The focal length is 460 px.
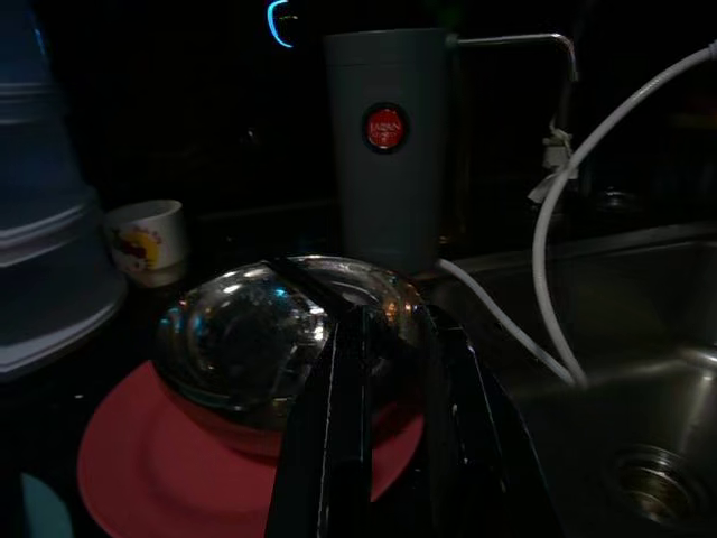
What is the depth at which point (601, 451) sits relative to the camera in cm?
53.7

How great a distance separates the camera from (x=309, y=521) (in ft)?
0.198

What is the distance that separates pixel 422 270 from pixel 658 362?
1.279ft

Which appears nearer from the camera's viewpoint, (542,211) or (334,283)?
(334,283)

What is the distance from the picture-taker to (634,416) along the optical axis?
1.869 feet

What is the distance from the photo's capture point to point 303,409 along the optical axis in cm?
7.5

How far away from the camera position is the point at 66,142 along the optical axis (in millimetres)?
405

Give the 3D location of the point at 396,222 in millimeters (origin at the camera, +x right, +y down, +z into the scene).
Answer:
(36, -44, 472)

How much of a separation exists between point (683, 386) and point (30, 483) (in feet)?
2.329

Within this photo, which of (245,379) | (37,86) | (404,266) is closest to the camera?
(245,379)

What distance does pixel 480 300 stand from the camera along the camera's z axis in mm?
536

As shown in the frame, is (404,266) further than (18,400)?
Yes

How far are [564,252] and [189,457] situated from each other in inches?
18.86

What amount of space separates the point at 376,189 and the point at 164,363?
11.04 inches

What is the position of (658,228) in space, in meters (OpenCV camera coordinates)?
(0.388, -0.048, 0.589)

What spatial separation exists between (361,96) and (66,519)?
1.221ft

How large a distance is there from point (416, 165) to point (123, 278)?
329 millimetres

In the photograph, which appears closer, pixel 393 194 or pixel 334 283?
pixel 334 283

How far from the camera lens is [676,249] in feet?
1.920

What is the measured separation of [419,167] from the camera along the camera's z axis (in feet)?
1.491

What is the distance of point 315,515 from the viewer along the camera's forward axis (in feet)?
0.200

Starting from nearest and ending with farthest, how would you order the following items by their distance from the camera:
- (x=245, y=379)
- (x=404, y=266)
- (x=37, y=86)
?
(x=245, y=379), (x=37, y=86), (x=404, y=266)

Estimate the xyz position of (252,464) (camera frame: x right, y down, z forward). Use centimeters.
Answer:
(-6.2, 11.4, 25.8)
